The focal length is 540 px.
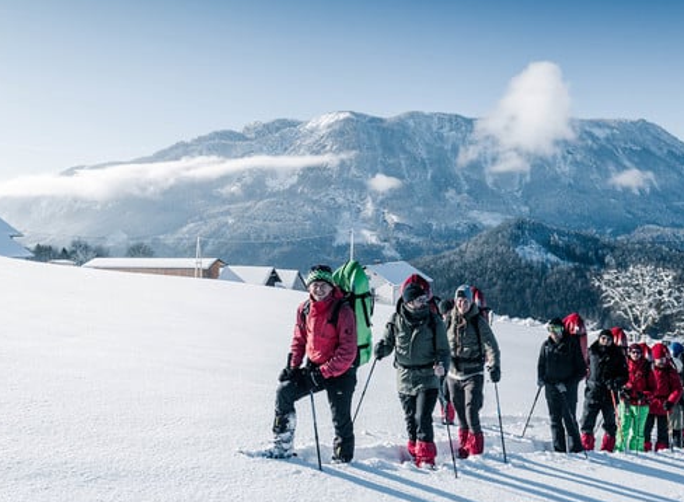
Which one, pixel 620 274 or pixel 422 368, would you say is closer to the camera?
pixel 422 368

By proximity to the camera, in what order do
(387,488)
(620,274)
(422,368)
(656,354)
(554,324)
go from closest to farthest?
(387,488)
(422,368)
(554,324)
(656,354)
(620,274)

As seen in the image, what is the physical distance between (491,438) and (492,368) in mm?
2158

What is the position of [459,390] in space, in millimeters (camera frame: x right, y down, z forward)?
(1465, 1750, 6728)

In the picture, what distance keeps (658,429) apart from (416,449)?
5711mm

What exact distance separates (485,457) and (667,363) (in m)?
4.81

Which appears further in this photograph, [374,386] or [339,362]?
[374,386]

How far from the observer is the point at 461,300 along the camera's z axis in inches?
265

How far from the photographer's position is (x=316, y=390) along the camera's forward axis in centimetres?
534

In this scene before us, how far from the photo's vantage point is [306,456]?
559 cm

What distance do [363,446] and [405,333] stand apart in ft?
5.13

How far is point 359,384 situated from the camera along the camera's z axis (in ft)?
32.8

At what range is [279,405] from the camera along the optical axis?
5200 mm

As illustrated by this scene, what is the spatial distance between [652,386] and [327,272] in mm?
6575

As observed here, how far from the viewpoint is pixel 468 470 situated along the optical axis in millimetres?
5591

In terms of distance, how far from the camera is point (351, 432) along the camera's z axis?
549 cm

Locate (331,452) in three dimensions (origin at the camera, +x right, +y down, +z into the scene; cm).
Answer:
(-11, 220, 591)

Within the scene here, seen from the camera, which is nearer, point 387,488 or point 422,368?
point 387,488

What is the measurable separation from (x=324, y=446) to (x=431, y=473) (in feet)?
4.11

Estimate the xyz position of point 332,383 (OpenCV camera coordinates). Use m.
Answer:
(-0.09, 1.28, 5.20)

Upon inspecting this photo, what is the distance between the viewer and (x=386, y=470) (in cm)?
528

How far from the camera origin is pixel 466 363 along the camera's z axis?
6.70m

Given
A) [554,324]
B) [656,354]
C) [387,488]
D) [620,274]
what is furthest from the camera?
[620,274]
